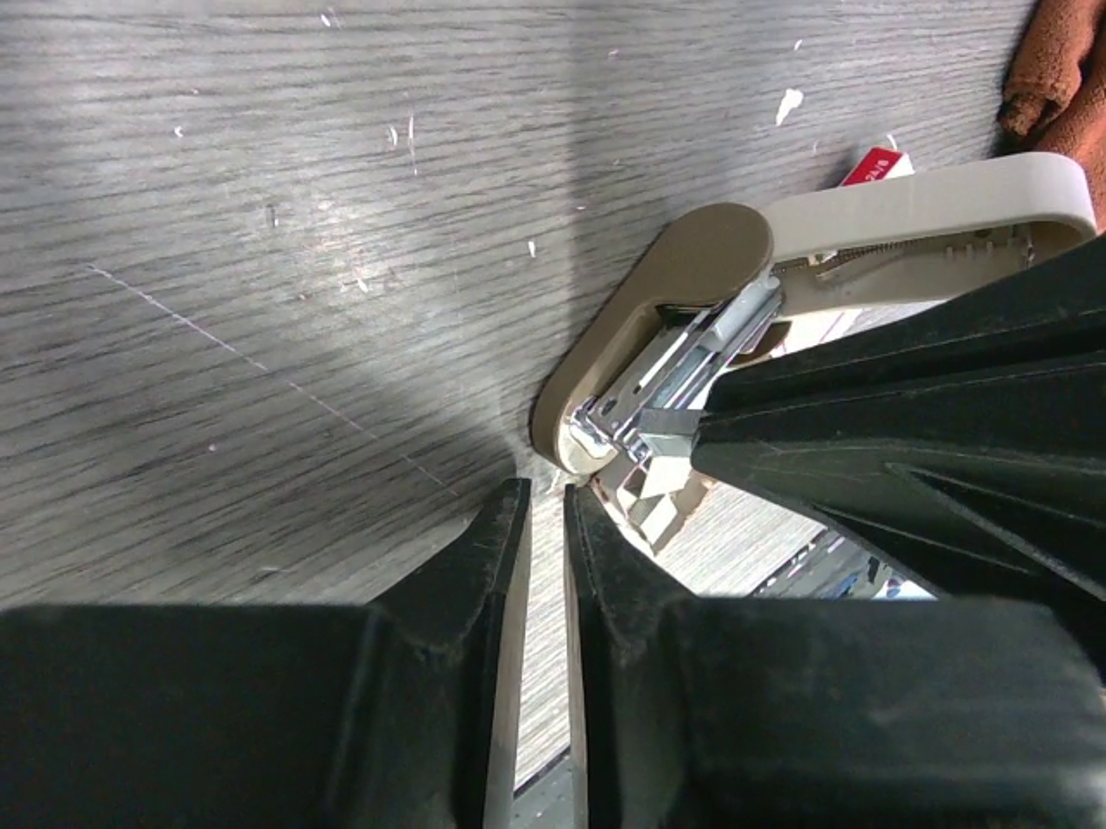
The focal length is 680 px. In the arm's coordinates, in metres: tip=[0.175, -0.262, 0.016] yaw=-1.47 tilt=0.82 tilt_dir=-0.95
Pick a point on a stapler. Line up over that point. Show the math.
Stapler: at (735, 272)
Going straight down, the gripper lands at: (527, 484)
Gap right in the picture ≈ 0.034 m
Gap up in the picture ≈ 0.048 m
Picture right, in the arm's axes = (cos(yaw), sin(yaw)) = (cos(-1.47), sin(-1.47)) = (0.101, -0.995)
Picture up, in the arm's axes = (-sin(yaw), cos(yaw)) = (0.995, 0.101)
Move = gap right × picture right + gap up × picture up = 0.034 × (0.101, -0.995) + 0.048 × (0.995, 0.101) = (0.051, -0.029) m
Target = tip + move = (0.175, -0.262) + (0.051, -0.029) = (0.226, -0.291) m
Length of the move = √(0.051² + (-0.029)²) = 0.059 m
Lined up before the move (within 0.02 m)? 0.059 ≥ 0.02, so no
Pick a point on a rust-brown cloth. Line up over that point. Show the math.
Rust-brown cloth: at (1055, 113)
Going straight down, the gripper lands at: (527, 484)
Gap right in the picture ≈ 0.233 m
Gap up in the picture ≈ 0.068 m
Picture right, in the arm's axes = (cos(yaw), sin(yaw)) = (cos(-1.47), sin(-1.47)) = (0.101, -0.995)
Picture up, in the arm's axes = (-sin(yaw), cos(yaw)) = (0.995, 0.101)
Move = gap right × picture right + gap up × picture up = 0.233 × (0.101, -0.995) + 0.068 × (0.995, 0.101) = (0.091, -0.225) m
Target = tip + move = (0.175, -0.262) + (0.091, -0.225) = (0.266, -0.487) m
Length of the move = √(0.091² + (-0.225)²) = 0.243 m
Lined up before the move (within 0.02 m)? 0.243 ≥ 0.02, so no
